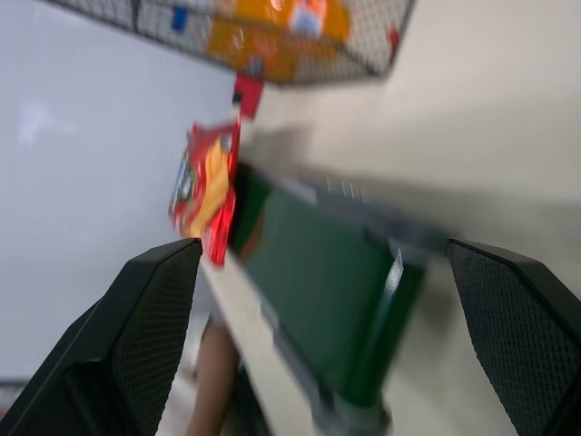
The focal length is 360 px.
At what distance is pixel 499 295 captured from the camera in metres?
0.08

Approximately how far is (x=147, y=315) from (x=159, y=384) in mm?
17

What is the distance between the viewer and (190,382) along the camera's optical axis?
2.811 feet

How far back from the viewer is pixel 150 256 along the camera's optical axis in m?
0.08

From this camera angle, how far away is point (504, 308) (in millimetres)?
75

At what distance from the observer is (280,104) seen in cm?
45.5

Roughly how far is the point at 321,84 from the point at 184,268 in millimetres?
320

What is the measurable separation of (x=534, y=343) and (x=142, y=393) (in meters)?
0.07

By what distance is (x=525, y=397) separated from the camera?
0.225 ft

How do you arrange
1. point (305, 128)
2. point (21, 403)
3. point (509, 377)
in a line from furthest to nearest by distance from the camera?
point (305, 128) → point (509, 377) → point (21, 403)

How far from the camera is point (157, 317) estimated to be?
0.07m

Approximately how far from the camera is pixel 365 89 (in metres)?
0.30

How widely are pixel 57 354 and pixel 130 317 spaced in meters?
0.01

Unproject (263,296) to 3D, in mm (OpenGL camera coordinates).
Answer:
(-19, -54, -251)

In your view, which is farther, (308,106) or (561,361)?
(308,106)

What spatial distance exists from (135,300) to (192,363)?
90.6cm

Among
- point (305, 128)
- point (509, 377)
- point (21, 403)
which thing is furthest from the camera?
point (305, 128)

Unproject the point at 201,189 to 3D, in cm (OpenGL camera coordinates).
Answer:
(-9.0, 3.1, -36.6)

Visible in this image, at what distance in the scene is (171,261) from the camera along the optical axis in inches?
3.17

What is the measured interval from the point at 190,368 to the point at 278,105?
695 mm

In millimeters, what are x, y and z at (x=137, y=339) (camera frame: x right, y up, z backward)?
(-27, -21, -63)

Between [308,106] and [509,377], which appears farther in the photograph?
[308,106]

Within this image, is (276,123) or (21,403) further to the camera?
(276,123)
